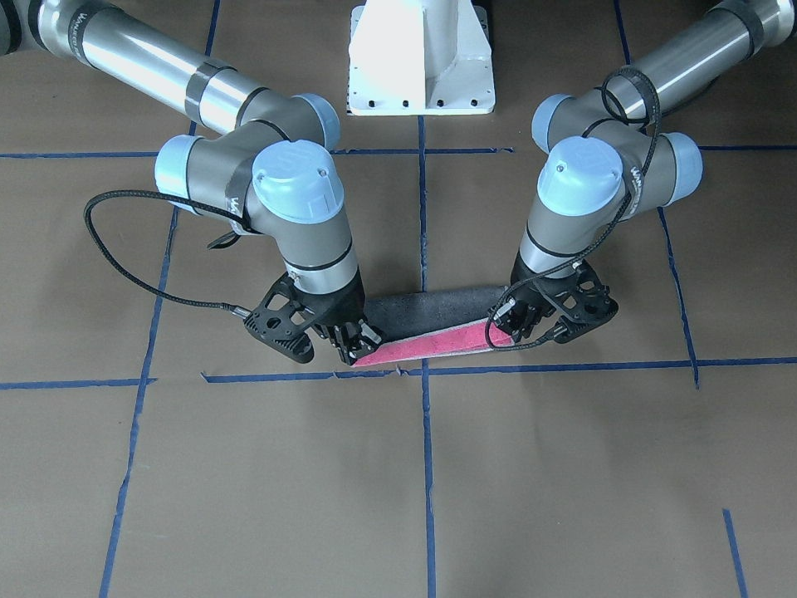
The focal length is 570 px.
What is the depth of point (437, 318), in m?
0.860
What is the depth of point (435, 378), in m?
0.832
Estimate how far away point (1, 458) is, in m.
0.760
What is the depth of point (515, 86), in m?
1.065
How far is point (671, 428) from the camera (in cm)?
81.6
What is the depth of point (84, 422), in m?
0.783
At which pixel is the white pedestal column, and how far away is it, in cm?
(406, 57), 100.5 cm
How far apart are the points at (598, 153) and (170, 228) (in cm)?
69.7
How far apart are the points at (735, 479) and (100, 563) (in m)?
0.835
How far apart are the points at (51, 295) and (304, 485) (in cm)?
48.7
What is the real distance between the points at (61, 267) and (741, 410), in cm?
104.1
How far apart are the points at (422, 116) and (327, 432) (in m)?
0.575
